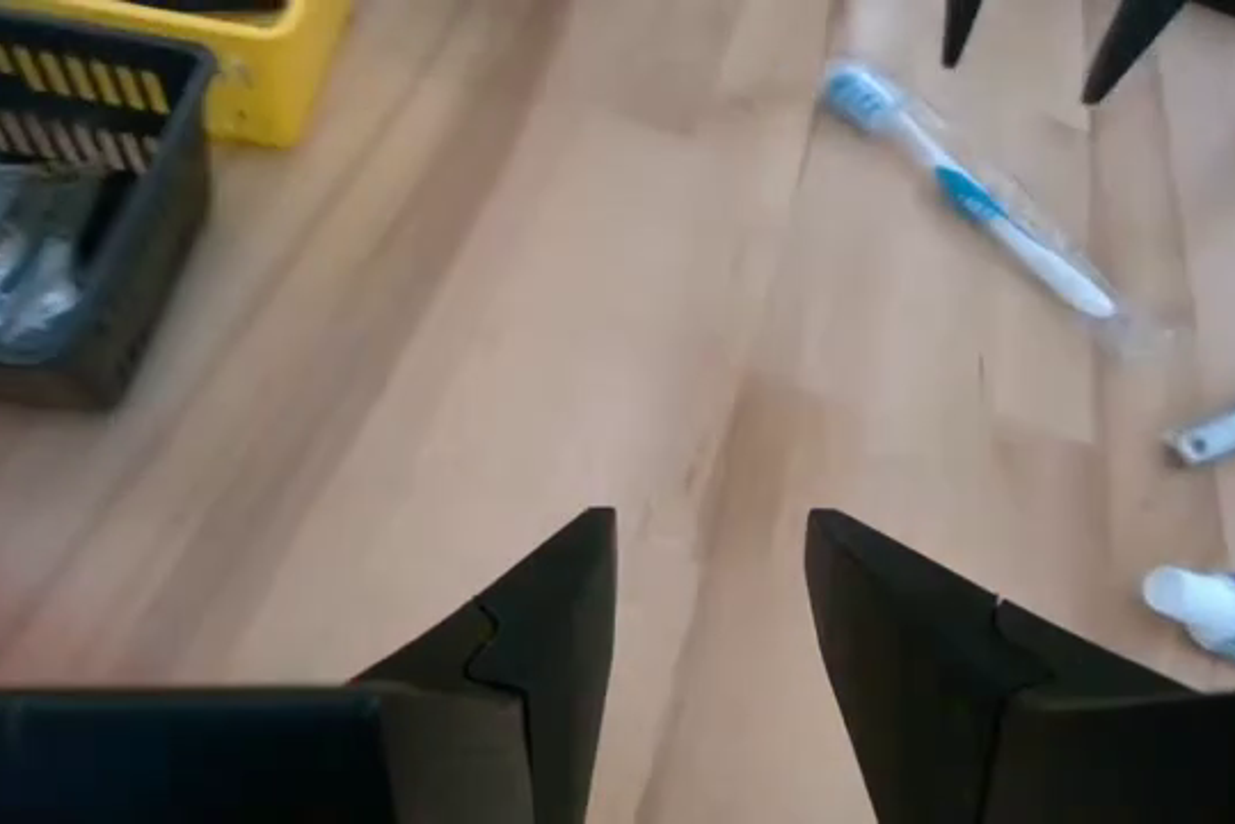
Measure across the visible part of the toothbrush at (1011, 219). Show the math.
True size ≈ 15.8 cm
Opposite edges: (832, 72), (1115, 304)
Size in the image = sqrt((1115 - 832)^2 + (304 - 72)^2) = 366 px
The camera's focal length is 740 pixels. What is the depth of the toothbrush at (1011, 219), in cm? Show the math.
Distance = focal length * true size / size in the image = 740 * 15.8 / 366 = 31.9 cm
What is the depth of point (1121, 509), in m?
0.264
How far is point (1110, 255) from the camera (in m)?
0.327
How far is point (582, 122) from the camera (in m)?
0.305
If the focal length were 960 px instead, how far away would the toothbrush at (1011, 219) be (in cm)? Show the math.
Distance = focal length * true size / size in the image = 960 * 15.8 / 366 = 41.4 cm
